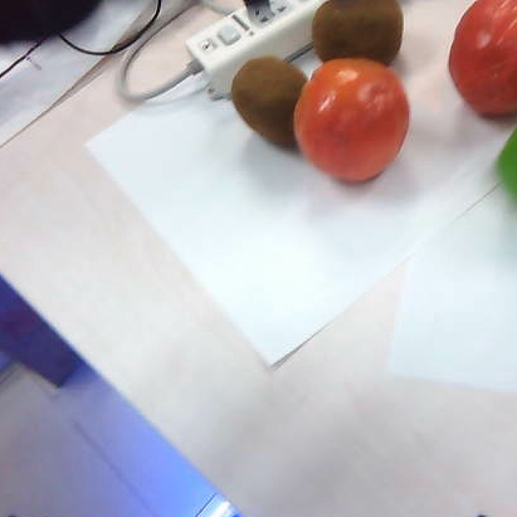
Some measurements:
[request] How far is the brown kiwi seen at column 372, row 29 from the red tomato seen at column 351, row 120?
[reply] A straight line from the brown kiwi seen at column 372, row 29 to the red tomato seen at column 351, row 120 would be 121 mm long.
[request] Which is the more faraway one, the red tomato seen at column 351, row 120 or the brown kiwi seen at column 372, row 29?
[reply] Of the red tomato seen at column 351, row 120 and the brown kiwi seen at column 372, row 29, the more remote from the camera is the brown kiwi.
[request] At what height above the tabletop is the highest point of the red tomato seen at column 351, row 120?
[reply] The top of the red tomato seen at column 351, row 120 is 75 mm above the tabletop.
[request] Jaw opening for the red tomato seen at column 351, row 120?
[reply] Edge to edge, the red tomato seen at column 351, row 120 spans 72 mm.
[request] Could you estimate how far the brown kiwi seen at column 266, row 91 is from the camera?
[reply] Along the camera's viewing axis, the brown kiwi seen at column 266, row 91 is 402 mm out.
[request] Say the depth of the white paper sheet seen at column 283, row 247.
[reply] The photo places the white paper sheet seen at column 283, row 247 at a depth of 395 mm.
